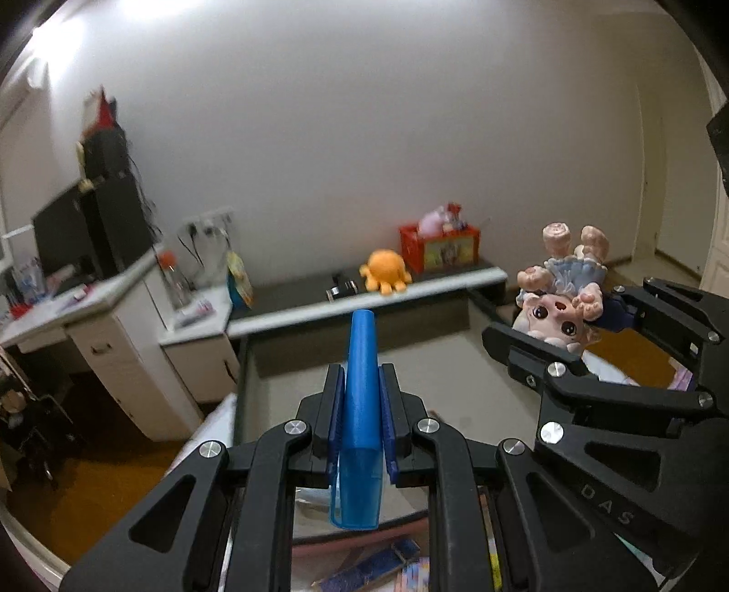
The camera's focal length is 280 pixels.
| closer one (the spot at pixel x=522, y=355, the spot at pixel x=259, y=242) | The spot at pixel x=522, y=355 |
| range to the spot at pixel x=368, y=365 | 11.7 cm |
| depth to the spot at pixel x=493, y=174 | 125.9 cm |
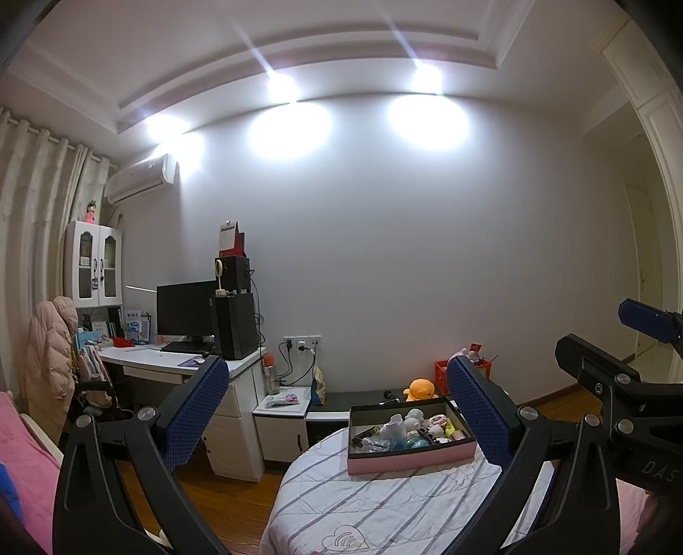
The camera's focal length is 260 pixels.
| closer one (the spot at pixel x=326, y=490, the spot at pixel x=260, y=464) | The spot at pixel x=326, y=490 |
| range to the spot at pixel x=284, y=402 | 136.3 cm |
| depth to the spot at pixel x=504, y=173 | 158.0 cm |
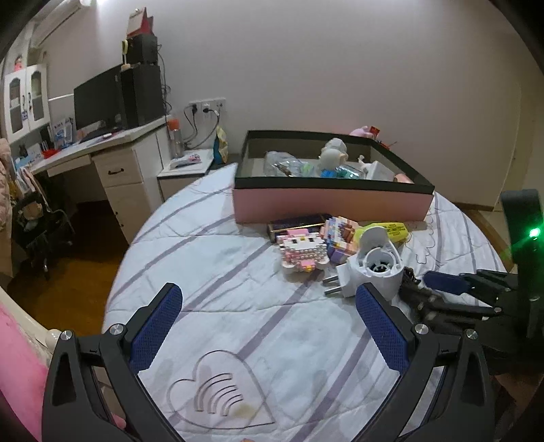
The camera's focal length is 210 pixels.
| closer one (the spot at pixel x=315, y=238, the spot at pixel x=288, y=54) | The spot at pixel x=315, y=238 |
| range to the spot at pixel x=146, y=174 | 93.9 cm |
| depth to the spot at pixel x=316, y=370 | 11.5 cm |
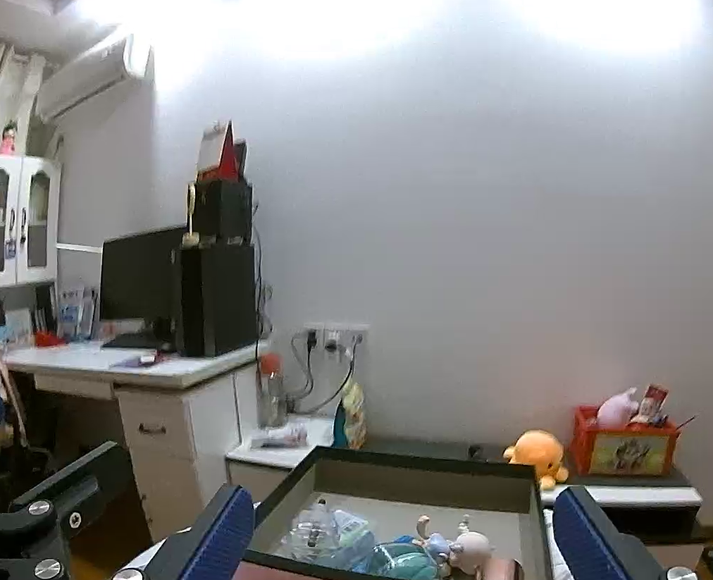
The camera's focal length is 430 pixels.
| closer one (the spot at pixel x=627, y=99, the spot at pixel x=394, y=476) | The spot at pixel x=394, y=476 |
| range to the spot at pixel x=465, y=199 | 140.0 cm |
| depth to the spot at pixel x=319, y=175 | 155.3 cm |
